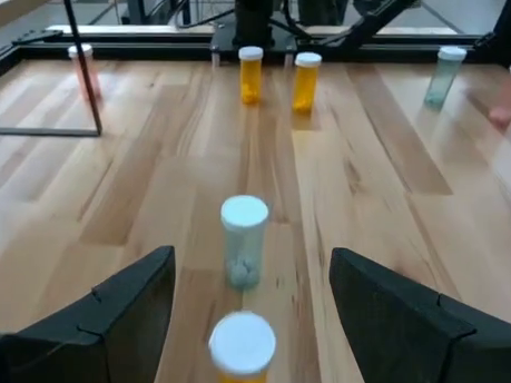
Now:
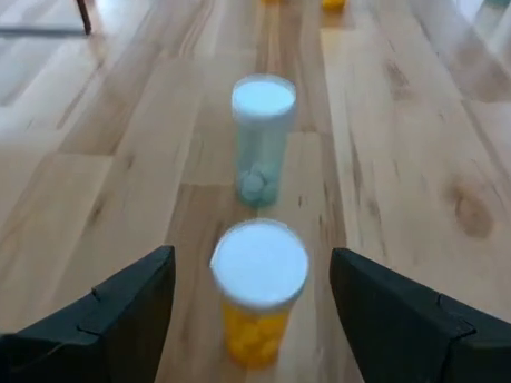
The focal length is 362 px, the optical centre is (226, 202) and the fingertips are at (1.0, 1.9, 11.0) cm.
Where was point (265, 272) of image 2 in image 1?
[247, 351]
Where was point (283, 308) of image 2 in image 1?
[260, 377]
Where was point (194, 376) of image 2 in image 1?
out of view
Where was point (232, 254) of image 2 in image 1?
[225, 338]
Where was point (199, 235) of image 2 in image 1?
[197, 314]
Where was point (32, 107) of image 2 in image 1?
[55, 202]
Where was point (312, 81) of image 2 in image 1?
[285, 178]
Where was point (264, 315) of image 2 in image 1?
[247, 379]
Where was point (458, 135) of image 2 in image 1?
[401, 224]
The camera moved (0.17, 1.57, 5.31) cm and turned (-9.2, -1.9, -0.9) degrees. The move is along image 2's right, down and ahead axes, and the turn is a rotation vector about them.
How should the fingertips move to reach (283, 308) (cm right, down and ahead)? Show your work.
Same point in image 1: (260, 377)
Lens distortion: small, but the parallax is too slight for a reliable depth
Depth by eye ≈ 9.9 cm
Right of the camera = (x − centre x) × depth ÷ focal length = (283 − 226) × 9.9 ÷ 362 = 1.6 cm
Down from the camera = (y − centre y) × depth ÷ focal length = (308 − 202) × 9.9 ÷ 362 = 2.9 cm
From the fingertips = (right, down, depth) − fingertips = (1.6, 2.9, 9.9) − (1.0, 1.9, 11.0) = (0.6, 1.0, -1.1) cm
Between the fingers? yes
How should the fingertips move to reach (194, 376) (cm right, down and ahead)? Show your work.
Same point in image 1: out of view, so can't triangulate
Depth by eye ≈ 14.0 cm
Right of the camera = (x − centre x) × depth ÷ focal length = (194 − 226) × 14.0 ÷ 362 = -1.2 cm
Down from the camera = (y − centre y) × depth ÷ focal length = (376 − 202) × 14.0 ÷ 362 = 6.7 cm
From the fingertips = (right, down, depth) − fingertips = (-1.2, 6.7, 14.0) − (1.0, 1.9, 11.0) = (-2.2, 4.8, 3.0) cm
Between the fingers? no
